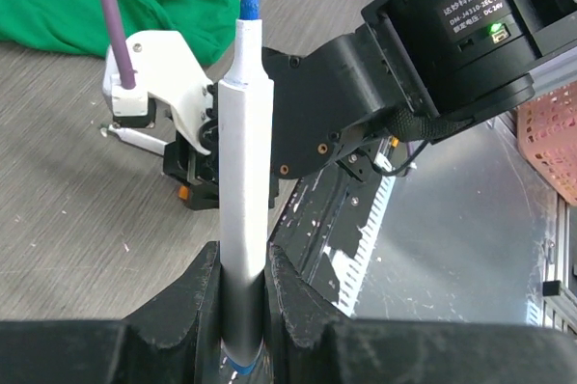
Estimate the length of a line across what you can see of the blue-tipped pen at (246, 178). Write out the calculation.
Actual size ≈ 1.2 cm
Edges: (219, 178), (269, 178)
Apparent size = 269 - 219 = 50 px
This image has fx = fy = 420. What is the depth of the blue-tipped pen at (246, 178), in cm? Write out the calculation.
Distance from the camera = focal length * actual size / apparent size = 420 * 1.2 / 50 = 10.1 cm
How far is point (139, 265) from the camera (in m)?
0.35
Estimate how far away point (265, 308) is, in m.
0.10
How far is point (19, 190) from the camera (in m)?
0.32
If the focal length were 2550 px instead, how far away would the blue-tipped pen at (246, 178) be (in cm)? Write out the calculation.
Distance from the camera = focal length * actual size / apparent size = 2550 * 1.2 / 50 = 61.2 cm
